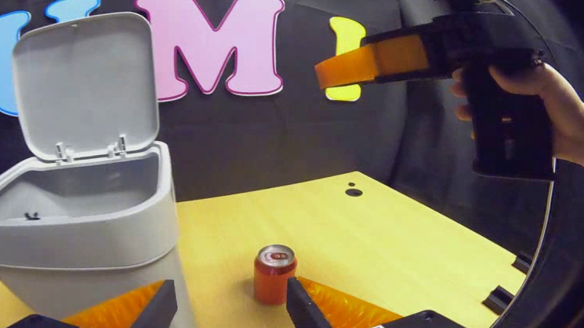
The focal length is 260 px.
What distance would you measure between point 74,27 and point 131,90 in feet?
0.419

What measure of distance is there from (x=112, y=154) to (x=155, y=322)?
261 millimetres

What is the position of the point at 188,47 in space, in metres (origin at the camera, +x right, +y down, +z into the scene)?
(-0.217, -0.301, 0.474)

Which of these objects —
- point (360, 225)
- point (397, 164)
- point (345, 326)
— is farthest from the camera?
point (397, 164)

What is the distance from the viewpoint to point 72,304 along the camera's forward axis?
0.120 meters

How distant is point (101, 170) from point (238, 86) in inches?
16.20

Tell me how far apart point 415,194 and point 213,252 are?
0.839m

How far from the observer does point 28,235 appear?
87 mm

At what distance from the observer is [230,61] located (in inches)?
21.27

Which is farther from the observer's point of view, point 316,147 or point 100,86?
point 316,147

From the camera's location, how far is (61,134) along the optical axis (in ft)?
0.716

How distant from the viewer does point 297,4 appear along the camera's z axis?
1.796 feet

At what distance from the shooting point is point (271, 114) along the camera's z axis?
2.182 feet

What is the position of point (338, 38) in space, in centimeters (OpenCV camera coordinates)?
(16.1, -41.4, 65.9)

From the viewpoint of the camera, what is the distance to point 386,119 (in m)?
0.923

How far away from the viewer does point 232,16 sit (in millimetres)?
487

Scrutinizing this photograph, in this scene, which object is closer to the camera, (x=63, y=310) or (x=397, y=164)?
(x=63, y=310)

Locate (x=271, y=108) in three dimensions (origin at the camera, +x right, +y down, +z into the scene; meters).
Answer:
(-0.050, -0.167, 0.658)

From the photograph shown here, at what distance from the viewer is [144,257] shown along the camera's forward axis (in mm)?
134

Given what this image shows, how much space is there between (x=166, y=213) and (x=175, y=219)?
0.018 m

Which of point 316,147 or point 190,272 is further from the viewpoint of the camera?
point 316,147

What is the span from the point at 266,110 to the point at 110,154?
45.2cm

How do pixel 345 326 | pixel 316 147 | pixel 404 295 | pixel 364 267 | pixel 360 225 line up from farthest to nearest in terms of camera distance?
pixel 316 147 > pixel 360 225 > pixel 364 267 > pixel 404 295 > pixel 345 326
